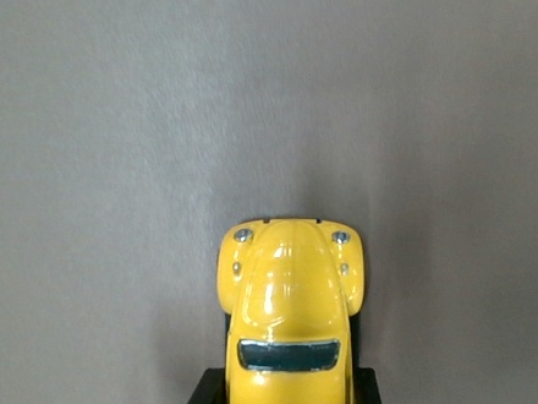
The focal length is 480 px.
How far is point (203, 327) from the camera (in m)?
0.17
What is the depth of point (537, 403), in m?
0.17
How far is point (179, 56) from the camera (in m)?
0.16
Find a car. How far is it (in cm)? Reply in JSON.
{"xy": [287, 273], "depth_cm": 14.2}
